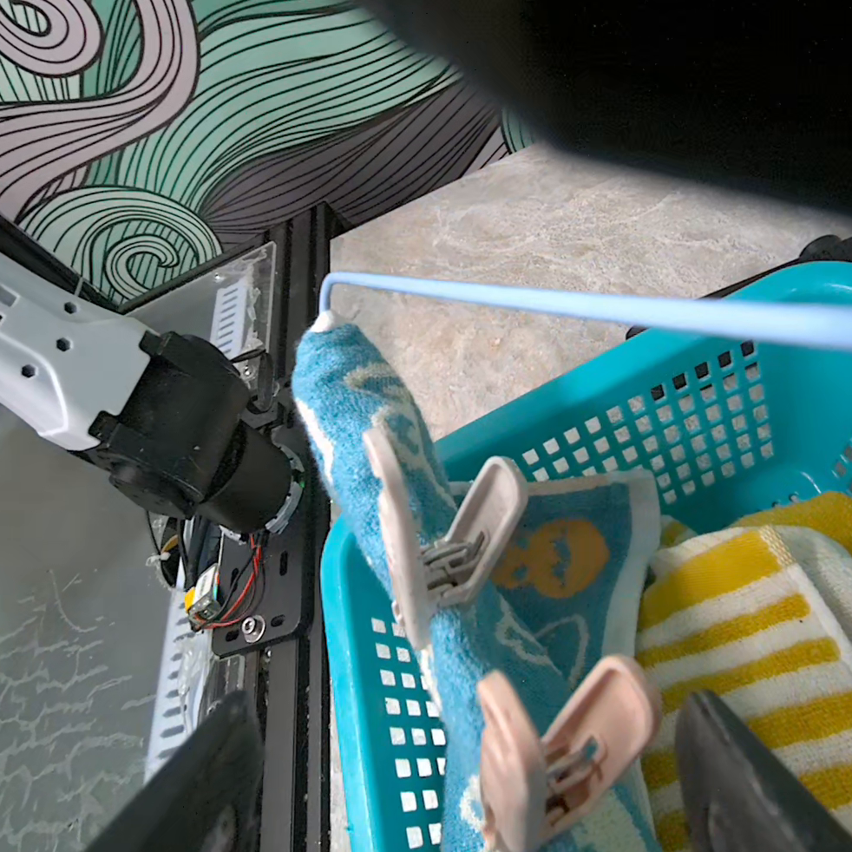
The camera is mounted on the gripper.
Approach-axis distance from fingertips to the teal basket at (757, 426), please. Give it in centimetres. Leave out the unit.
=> 18.9
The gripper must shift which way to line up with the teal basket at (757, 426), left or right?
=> right
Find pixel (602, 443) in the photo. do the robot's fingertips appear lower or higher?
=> lower
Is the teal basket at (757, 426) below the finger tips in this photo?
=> no
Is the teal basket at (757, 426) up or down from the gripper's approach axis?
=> down
